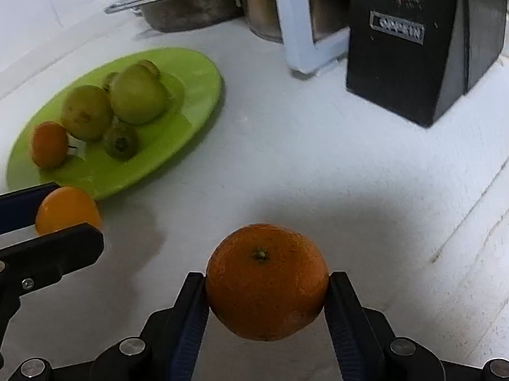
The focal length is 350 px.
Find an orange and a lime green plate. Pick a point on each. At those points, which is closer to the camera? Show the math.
Orange: pixel (266, 276), depth ≈ 10.1 cm
Lime green plate: pixel (191, 76), depth ≈ 30.3 cm
Comparison: 10.1 < 30.3
Closer: orange
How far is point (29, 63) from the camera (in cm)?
44.0
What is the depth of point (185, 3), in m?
0.38
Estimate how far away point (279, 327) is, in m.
0.10
